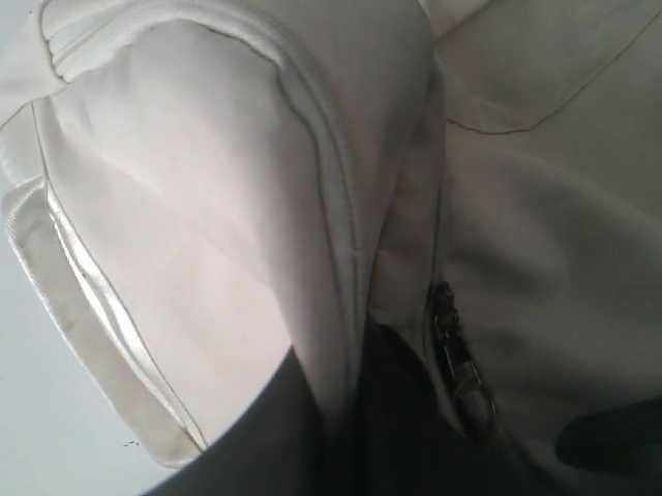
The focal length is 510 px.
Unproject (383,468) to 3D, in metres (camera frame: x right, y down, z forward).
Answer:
(0.007, 0.031, 0.064)

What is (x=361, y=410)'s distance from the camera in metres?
0.080

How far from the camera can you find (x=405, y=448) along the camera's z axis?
69 mm

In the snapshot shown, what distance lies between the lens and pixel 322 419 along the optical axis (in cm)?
7.8

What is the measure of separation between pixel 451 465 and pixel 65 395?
0.280 meters

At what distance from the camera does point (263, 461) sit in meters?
0.067

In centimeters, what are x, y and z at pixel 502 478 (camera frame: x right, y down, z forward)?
(2.1, 3.1, 6.2)

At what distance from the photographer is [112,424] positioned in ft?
0.917

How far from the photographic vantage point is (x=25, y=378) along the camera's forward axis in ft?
0.952

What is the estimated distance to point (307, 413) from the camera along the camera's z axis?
0.259 ft

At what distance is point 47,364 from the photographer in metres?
0.288

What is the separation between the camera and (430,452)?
6.9cm

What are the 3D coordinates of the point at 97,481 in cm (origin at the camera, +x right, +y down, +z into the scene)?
(-12.4, 13.7, 27.5)
